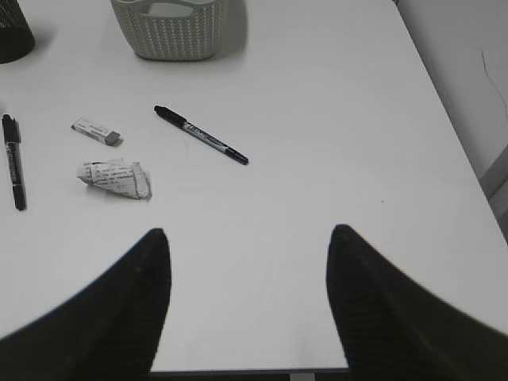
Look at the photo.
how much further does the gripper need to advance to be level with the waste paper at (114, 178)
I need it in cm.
25.4
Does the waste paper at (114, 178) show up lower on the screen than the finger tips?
no
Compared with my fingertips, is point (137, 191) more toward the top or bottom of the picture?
top
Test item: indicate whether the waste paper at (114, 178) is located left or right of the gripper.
left
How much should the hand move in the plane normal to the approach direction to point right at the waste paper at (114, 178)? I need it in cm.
left 13.1, then down 8.9
